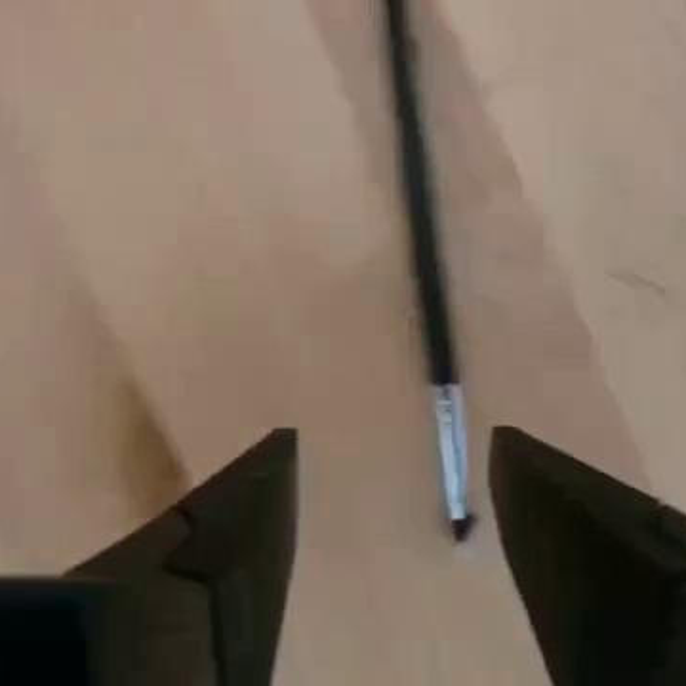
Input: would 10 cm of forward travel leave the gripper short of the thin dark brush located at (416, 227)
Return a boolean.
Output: false
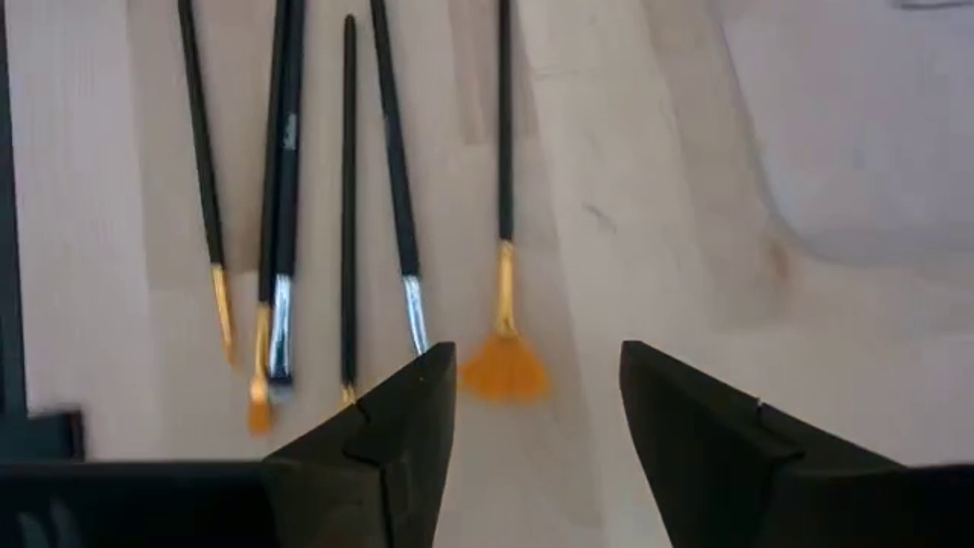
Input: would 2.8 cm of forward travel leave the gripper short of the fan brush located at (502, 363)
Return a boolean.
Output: true
